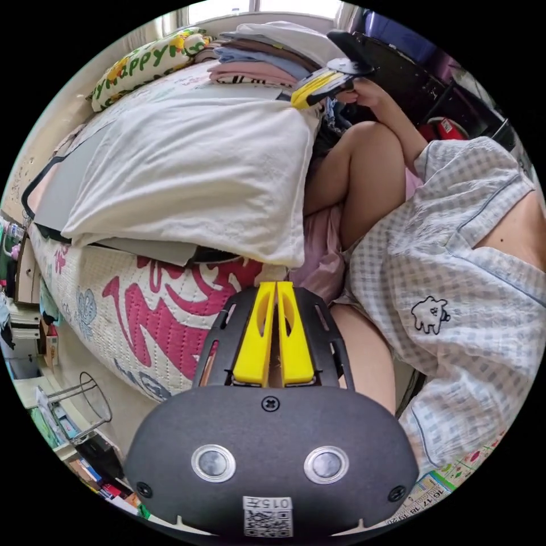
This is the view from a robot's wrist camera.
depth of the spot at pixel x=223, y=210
14 cm.
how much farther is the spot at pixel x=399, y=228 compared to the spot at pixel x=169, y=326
14 cm.
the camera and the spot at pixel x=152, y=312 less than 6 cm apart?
No.
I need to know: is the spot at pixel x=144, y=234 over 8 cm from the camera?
Yes.
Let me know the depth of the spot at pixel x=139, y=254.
14 cm.
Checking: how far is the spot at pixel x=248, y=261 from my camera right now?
16 cm.
